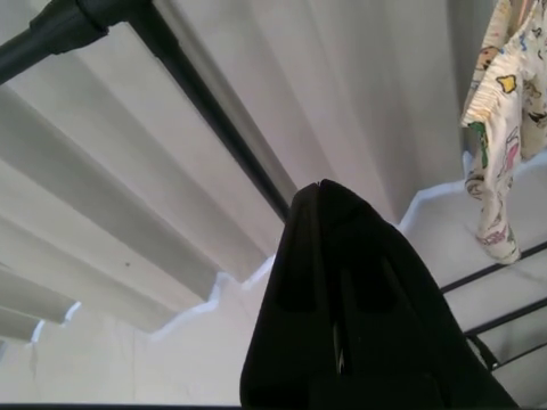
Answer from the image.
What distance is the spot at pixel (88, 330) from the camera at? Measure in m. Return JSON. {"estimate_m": 1.532}
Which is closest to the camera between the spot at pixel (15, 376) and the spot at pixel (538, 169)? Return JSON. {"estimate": "spot at pixel (538, 169)"}
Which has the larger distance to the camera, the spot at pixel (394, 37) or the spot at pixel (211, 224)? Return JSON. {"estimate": "spot at pixel (211, 224)"}
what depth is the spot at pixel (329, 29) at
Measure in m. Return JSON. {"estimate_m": 0.781}
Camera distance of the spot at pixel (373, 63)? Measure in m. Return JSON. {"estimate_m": 0.869}
